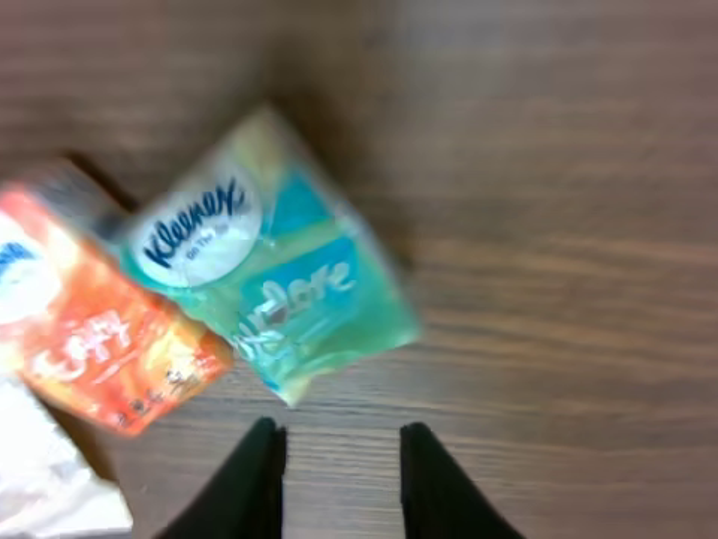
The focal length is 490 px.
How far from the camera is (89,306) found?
0.13 metres

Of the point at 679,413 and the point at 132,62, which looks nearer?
the point at 132,62

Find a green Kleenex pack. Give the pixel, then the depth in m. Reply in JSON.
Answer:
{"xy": [272, 270], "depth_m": 0.122}

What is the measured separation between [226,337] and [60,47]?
89 mm

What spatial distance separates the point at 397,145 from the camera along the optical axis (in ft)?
0.47

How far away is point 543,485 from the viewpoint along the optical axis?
20.8 cm

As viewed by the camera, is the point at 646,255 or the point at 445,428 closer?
the point at 646,255

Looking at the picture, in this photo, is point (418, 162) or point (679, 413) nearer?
point (418, 162)

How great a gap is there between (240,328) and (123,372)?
0.04m

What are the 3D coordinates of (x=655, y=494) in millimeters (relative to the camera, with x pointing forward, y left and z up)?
(213, -131, -99)

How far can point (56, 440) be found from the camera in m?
0.17

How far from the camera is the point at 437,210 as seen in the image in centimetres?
15.1

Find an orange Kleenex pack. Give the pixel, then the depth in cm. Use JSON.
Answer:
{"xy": [75, 330], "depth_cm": 13.5}

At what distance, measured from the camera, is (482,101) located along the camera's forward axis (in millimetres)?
137

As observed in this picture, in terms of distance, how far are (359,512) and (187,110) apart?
17.6 centimetres

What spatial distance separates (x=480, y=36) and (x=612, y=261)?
85mm

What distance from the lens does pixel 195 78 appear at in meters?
0.13

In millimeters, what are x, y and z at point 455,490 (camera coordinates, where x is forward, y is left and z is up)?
(66, -13, -30)

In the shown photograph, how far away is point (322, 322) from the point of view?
0.424 ft
